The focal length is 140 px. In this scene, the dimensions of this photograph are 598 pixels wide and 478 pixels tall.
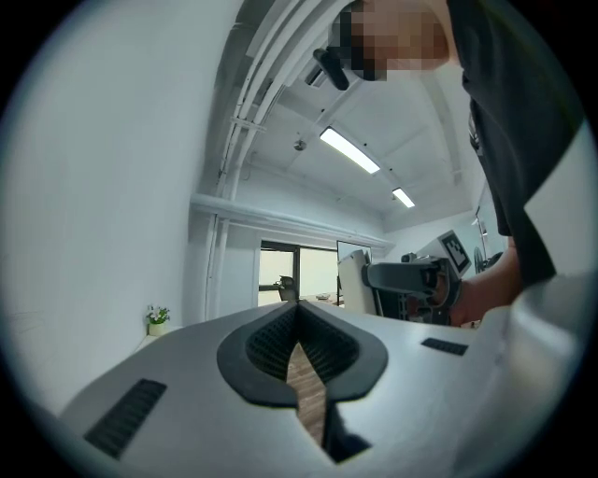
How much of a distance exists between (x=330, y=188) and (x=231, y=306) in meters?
3.451

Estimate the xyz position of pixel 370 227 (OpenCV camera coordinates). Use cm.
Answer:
(236.9, -33.5, 436.7)

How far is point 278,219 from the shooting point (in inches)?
85.86

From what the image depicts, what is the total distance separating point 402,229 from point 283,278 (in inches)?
177.10

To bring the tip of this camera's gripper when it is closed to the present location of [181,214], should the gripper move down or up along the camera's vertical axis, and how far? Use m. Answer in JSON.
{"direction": "up", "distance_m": 0.307}

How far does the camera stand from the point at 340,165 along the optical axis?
2.781 m

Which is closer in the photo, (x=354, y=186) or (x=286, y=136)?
(x=286, y=136)

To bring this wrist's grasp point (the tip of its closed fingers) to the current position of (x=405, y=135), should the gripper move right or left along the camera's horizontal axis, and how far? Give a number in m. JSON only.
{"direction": "right", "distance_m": 1.927}

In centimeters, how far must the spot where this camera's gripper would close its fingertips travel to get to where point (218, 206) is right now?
196.9

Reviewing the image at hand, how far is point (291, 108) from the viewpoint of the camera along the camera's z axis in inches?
63.16

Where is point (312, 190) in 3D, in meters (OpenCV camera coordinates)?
(0.325, -1.108, 3.245)

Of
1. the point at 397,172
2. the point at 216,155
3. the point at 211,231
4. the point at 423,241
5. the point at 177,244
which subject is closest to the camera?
the point at 177,244

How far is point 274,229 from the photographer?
8.647 feet

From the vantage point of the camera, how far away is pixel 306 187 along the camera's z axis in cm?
316.6

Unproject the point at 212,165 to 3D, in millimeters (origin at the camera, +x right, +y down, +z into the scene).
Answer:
(-1504, -1255, 2084)

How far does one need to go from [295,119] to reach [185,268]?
106.98 inches

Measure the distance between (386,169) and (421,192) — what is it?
1871 millimetres

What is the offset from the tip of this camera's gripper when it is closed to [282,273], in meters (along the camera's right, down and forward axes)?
(-0.346, 0.695, 2.774)

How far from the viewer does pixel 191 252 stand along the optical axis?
5.830 feet

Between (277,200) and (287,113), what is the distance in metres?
1.508

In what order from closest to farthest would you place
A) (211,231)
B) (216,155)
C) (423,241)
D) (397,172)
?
(211,231)
(216,155)
(397,172)
(423,241)

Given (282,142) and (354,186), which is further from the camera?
(354,186)

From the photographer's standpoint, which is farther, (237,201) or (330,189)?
(330,189)

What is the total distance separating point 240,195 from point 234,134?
1047 millimetres

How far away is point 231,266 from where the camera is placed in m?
2.113

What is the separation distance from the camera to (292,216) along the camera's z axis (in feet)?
7.476

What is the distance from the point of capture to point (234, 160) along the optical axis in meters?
2.192
